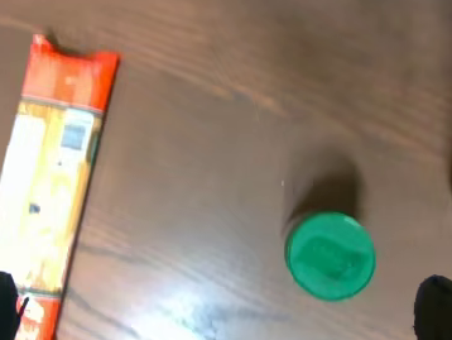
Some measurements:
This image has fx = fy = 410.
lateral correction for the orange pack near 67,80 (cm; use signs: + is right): -14.7
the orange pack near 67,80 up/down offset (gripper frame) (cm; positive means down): 4.4
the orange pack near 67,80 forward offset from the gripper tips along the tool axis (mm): 327
